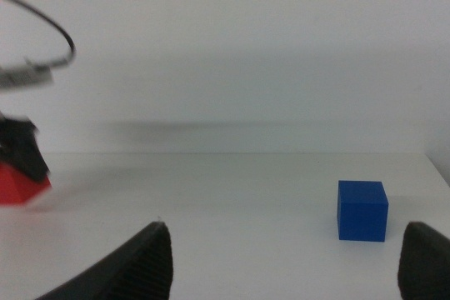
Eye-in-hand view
Q: how far till the fingertips are even with the blue cube seen at (x=362, y=211)
A: It's 0.264 m.
Q: The blue cube seen at (x=362, y=211), left or right of the fingertips, and how much?
A: 0.100 m to the right, more or less.
